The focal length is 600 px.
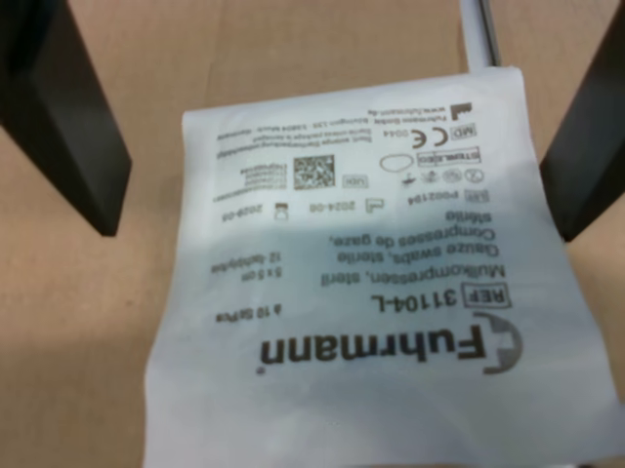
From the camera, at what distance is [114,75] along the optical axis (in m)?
0.177

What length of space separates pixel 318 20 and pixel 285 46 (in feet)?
0.045

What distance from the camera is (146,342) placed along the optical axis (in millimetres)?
131

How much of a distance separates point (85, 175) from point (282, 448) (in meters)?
0.055

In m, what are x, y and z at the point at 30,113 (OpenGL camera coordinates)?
(-0.041, 0.017, -0.087)

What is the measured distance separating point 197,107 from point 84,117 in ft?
0.223

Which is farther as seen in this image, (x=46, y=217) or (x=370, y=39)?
(x=370, y=39)

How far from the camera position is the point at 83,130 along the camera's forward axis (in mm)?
101

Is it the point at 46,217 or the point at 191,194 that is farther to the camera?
the point at 46,217

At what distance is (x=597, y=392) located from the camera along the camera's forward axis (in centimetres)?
8.8

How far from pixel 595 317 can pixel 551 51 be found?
3.08 inches

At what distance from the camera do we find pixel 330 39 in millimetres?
176

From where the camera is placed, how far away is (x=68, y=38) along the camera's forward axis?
94 millimetres

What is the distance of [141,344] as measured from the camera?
0.429 ft

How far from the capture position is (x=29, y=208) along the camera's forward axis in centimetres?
15.4

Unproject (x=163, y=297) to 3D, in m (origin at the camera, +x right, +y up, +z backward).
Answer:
(-0.034, -0.015, -0.136)

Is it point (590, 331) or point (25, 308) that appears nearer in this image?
point (590, 331)
